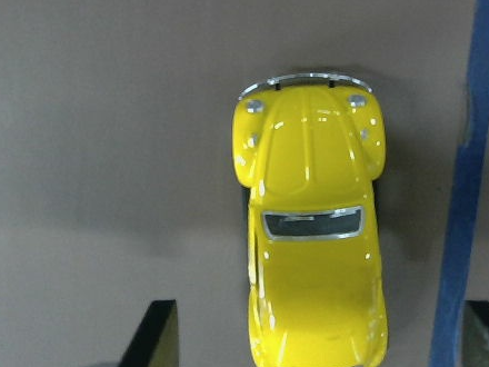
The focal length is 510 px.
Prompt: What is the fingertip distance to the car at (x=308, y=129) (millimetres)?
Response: Roughly 59 mm.

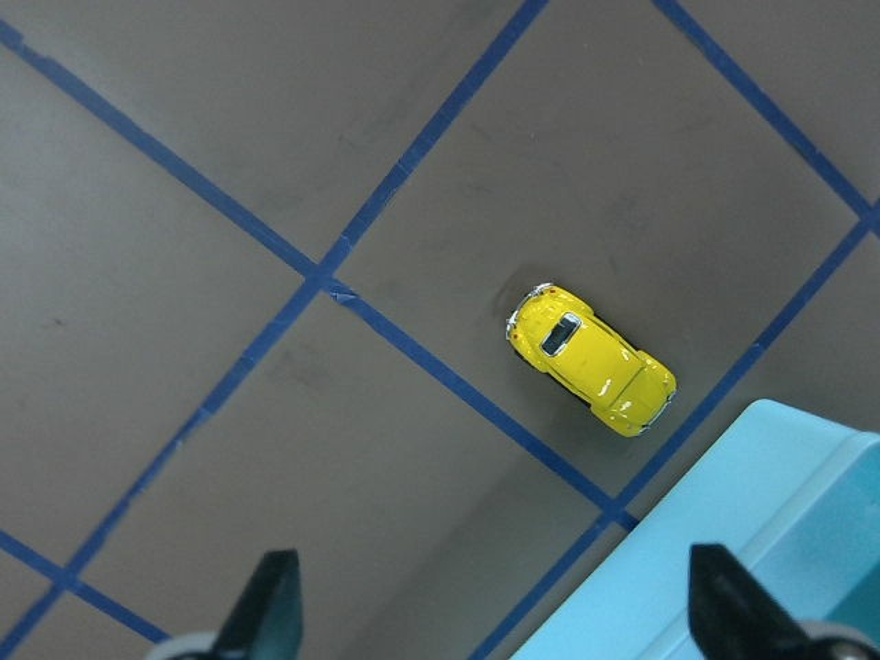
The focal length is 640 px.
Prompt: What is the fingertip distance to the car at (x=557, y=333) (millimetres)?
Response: Roughly 207 mm.

